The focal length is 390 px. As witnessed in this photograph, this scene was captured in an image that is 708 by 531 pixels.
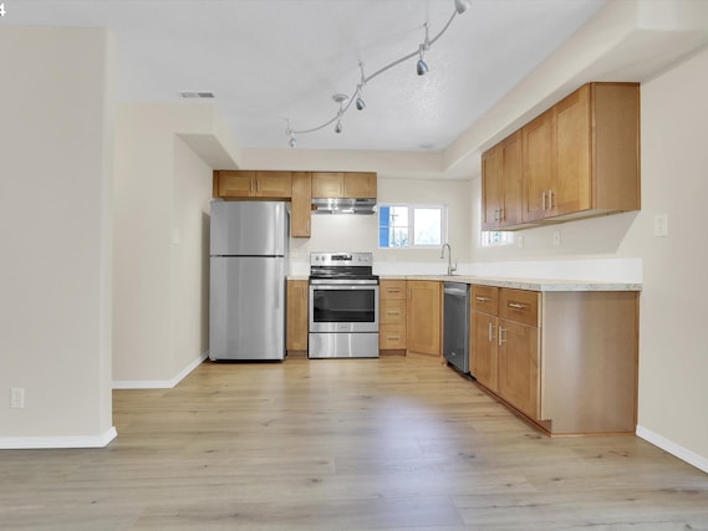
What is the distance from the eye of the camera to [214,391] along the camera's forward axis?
322 cm

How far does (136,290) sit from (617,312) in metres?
3.53

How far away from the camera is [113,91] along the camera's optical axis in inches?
92.1

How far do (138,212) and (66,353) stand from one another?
1.43 meters

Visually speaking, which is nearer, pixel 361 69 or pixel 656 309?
pixel 656 309

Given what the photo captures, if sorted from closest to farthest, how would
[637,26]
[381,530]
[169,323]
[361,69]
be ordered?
[381,530] → [637,26] → [361,69] → [169,323]

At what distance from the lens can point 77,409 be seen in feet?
7.14

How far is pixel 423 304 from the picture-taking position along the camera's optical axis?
4.45 meters

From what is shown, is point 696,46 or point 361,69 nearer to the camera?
point 696,46

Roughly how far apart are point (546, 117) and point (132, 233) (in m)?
3.34

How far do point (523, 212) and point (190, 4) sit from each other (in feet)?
8.71

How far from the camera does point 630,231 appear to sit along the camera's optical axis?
98.2 inches

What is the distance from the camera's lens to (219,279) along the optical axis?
13.6 feet

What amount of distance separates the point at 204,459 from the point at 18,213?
5.60 ft

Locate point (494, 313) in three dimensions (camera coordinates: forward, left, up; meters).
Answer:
(3.02, -1.08, -0.37)

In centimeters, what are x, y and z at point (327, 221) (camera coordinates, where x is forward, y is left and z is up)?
(515, 35, 57)

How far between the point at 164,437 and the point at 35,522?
82 cm

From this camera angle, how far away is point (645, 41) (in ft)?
6.56

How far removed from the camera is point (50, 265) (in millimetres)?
2163

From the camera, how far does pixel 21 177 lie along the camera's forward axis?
2151 millimetres

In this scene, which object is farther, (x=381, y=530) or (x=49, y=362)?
(x=49, y=362)

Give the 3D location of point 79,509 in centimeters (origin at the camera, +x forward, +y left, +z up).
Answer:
(162, 115, -102)

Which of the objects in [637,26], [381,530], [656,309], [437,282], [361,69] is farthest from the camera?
[437,282]
